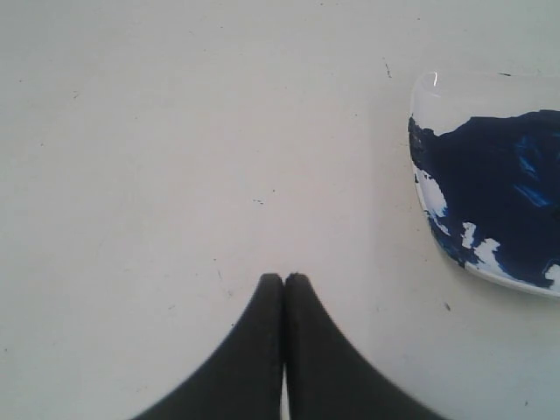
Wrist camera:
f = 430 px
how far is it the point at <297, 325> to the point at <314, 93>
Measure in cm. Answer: ~36.1 cm
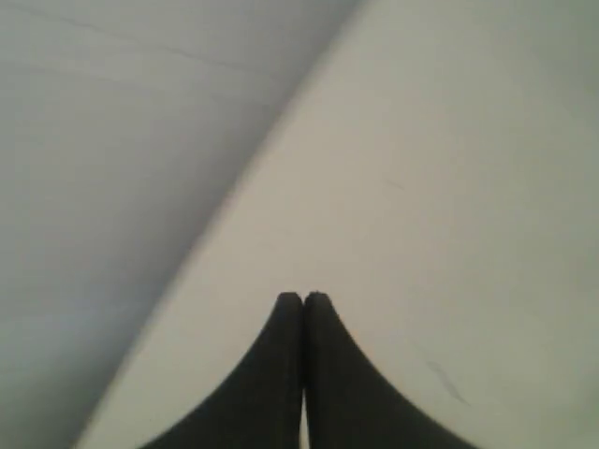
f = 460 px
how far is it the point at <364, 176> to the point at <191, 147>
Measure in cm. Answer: ~16.3 cm
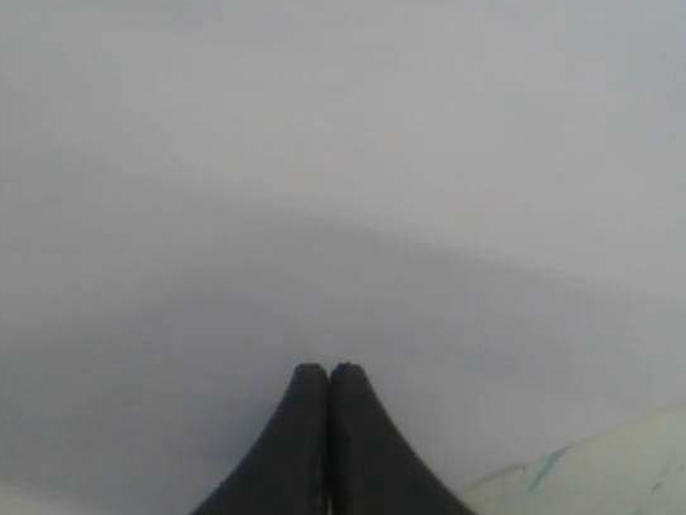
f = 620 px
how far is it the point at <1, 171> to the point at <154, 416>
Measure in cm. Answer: ~6.7 cm
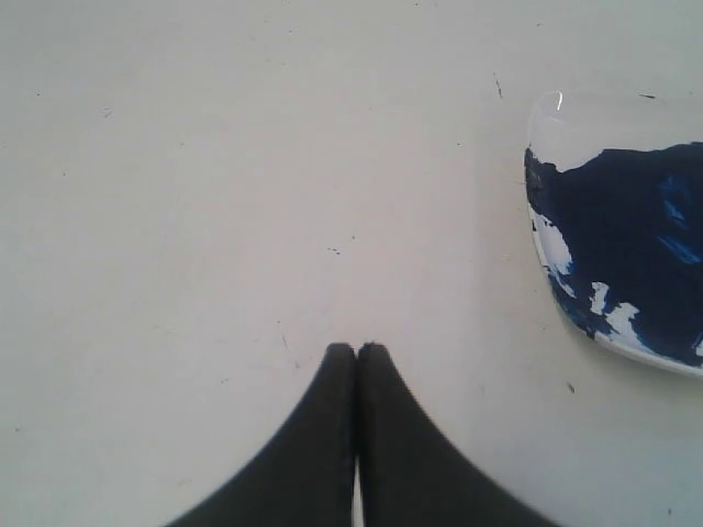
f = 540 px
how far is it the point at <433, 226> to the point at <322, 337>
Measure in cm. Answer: ~10.4 cm
